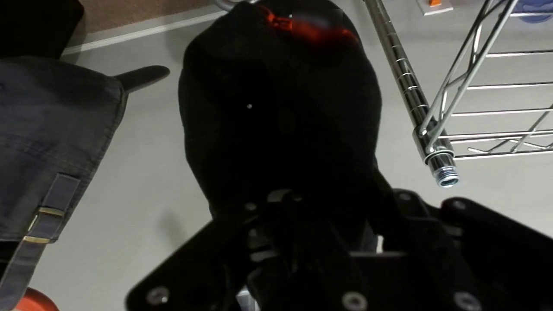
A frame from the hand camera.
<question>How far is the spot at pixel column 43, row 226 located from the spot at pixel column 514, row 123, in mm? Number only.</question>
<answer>824</answer>
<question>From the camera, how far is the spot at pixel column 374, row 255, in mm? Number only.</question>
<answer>99</answer>
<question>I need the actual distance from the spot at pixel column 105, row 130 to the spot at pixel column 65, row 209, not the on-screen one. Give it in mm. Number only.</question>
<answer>73</answer>
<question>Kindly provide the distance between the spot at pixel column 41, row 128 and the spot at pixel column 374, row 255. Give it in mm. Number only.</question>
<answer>269</answer>
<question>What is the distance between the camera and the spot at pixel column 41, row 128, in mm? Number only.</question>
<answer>249</answer>
